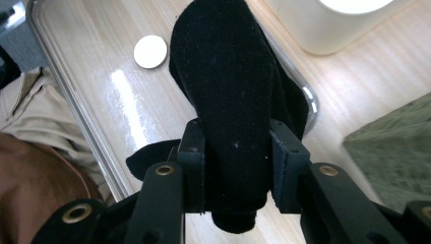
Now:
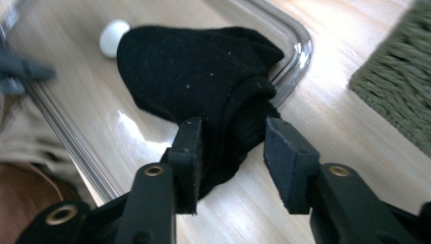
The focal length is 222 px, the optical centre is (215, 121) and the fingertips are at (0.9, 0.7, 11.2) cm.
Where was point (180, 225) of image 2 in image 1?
[189, 227]
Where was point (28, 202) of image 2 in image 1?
[58, 187]
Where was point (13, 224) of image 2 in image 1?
[46, 204]
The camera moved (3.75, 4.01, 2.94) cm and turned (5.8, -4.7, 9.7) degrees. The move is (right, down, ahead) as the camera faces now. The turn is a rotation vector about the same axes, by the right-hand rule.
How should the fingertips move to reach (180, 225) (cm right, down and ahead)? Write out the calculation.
Same point in image 1: (189, 227)
Lens distortion: small
With the camera's turn undone = (189, 227) rotated by (-5.8, 4.7, -9.7) degrees = (227, 257)
Parallax in x = 227 - 180 = 47 px
Pixels from centre = 227 - 215 = 12 px
Depth = (focal length * move right - pixels from centre * move ahead) / parallax = (222 * 3.75 - 12 * 2.94) / 47 = (832.5 - 35.28) / 47 = 797.22 / 47 = 17.0 cm
Right of the camera = (x - centre x) * depth / focal length = (180 - 215) * 17.0 / 222 = -2.7 cm
Down from the camera = (y - centre y) * depth / focal length = (225 - 121) * 17.0 / 222 = 8.0 cm
From the fingertips = (right, down, depth) - fingertips = (-2.7, 8.0, 17.0) - (0.9, 0.7, 11.2) = (-3.6, 7.3, 5.8) cm
Is that point where the fingertips would close? no
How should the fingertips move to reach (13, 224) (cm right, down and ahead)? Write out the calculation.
Same point in image 1: (46, 204)
Lens distortion: small
With the camera's turn undone = (46, 204) rotated by (-5.8, 4.7, -9.7) degrees = (83, 251)
Parallax in x = 83 - 13 = 70 px
Pixels from centre = 83 - 215 = -132 px
Depth = (focal length * move right - pixels from centre * move ahead) / parallax = (222 * 3.75 - (-132) * 2.94) / 70 = (832.5 - (-388.08)) / 70 = 1220.58 / 70 = 17.4 cm
Right of the camera = (x - centre x) * depth / focal length = (13 - 215) * 17.4 / 222 = -15.8 cm
Down from the camera = (y - centre y) * depth / focal length = (224 - 121) * 17.4 / 222 = 8.1 cm
From the fingertips = (right, down, depth) - fingertips = (-15.8, 8.1, 17.4) - (0.9, 0.7, 11.2) = (-16.7, 7.4, 6.2) cm
Is that point where the fingertips would close? no
